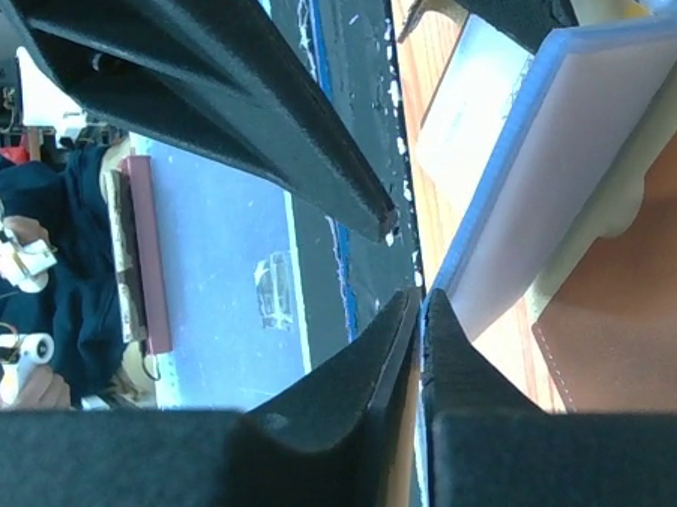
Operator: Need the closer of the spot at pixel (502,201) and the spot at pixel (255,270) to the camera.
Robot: the spot at pixel (502,201)
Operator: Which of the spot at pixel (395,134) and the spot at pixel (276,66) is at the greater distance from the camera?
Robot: the spot at pixel (395,134)
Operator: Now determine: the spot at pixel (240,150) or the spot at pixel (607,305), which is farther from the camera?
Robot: the spot at pixel (607,305)
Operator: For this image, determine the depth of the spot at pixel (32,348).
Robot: 100.7 cm
